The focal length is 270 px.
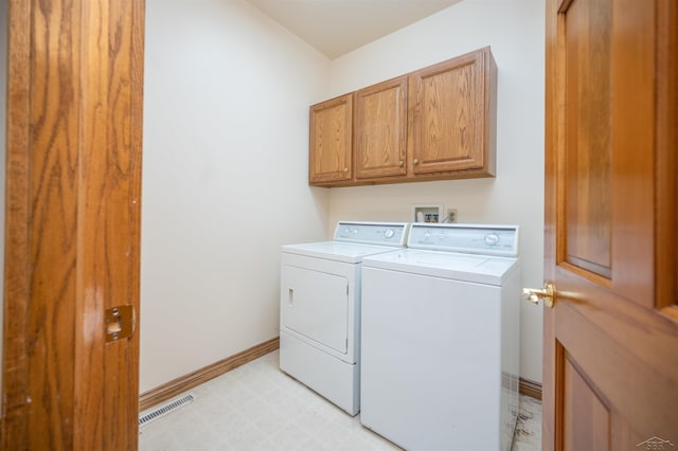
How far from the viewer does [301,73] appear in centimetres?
248

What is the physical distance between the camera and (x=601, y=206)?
492 mm

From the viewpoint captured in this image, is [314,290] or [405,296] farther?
[314,290]

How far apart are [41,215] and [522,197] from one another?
2.15m

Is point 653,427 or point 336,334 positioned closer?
point 653,427

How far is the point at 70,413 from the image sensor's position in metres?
0.48

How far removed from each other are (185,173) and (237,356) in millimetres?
1370

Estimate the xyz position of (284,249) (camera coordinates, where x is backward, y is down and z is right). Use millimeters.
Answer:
(-1957, 172, -393)

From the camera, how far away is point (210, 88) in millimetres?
1864

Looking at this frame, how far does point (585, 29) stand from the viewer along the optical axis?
1.89 feet

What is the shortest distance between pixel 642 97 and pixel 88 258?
914mm

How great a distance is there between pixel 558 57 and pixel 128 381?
1.25 m

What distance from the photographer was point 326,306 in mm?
1663

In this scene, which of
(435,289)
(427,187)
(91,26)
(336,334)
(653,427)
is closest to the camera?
(653,427)

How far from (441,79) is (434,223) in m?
0.95

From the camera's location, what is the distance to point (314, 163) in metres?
2.51

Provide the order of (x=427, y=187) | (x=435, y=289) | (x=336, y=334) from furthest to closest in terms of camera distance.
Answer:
(x=427, y=187) → (x=336, y=334) → (x=435, y=289)

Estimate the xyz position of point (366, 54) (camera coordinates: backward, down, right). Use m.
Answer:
(-2.52, -1.59, 0.25)

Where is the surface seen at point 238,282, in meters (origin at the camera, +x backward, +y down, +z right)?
(-2.07, 0.43, -0.76)

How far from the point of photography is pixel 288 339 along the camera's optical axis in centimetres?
193

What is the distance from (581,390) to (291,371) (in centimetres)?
171

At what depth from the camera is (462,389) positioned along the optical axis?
45.5 inches

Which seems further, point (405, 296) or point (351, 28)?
point (351, 28)
